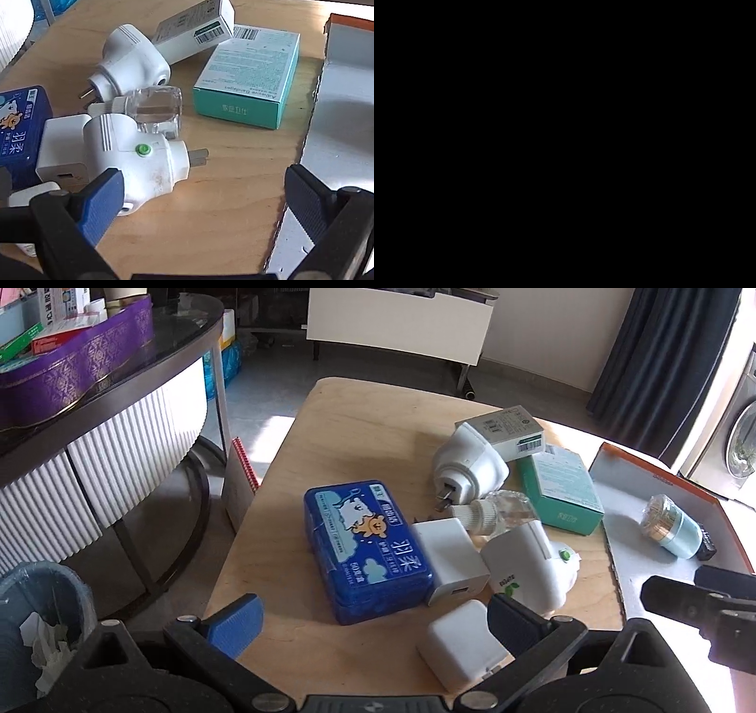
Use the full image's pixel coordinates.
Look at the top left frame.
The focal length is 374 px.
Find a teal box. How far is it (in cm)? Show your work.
Pixel: (248, 78)
Opposite edges: (205, 66), (291, 82)
Size in pixels = √((291 − 205)² + (82 − 66)²) = 87 px
Physical size ≈ 6.9 cm
Distance from the camera = focal length × physical size ÷ size in pixels = 374 × 6.9 ÷ 87 = 29.7 cm
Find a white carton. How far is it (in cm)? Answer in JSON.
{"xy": [194, 29], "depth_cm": 31.3}
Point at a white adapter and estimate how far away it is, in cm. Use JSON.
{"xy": [127, 69], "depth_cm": 28.8}
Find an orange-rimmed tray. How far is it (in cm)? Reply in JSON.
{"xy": [351, 78], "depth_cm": 31.3}
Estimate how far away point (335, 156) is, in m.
0.252
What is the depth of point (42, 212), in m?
0.081
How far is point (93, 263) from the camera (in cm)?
6.2
